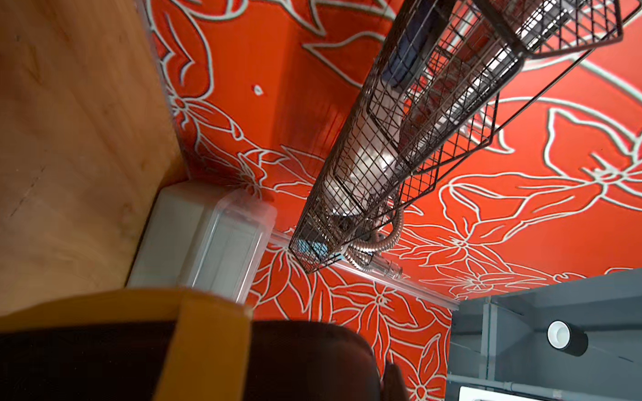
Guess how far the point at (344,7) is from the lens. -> 33.3 centimeters or so.
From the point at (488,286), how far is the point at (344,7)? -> Straight line: 84.9 centimeters.
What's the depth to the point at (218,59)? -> 44.8 centimeters or so.
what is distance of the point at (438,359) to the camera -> Estimated at 97.7 centimeters.
